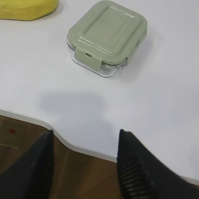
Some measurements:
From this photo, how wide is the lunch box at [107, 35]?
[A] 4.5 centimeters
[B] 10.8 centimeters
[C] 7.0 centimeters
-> [B] 10.8 centimeters
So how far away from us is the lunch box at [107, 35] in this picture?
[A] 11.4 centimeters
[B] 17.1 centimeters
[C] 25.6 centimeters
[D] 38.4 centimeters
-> [D] 38.4 centimeters
